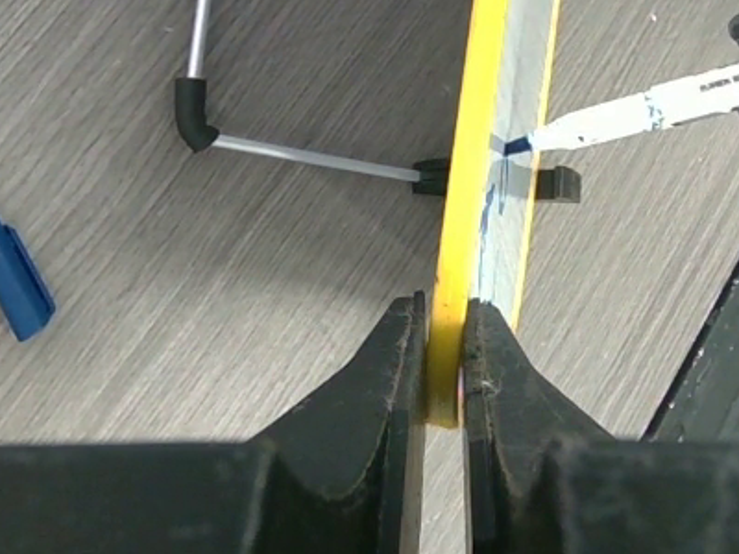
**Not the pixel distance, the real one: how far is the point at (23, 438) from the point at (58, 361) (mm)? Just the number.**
27

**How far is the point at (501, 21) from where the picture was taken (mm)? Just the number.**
128

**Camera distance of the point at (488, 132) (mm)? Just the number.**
130

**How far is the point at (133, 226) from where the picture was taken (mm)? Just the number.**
290

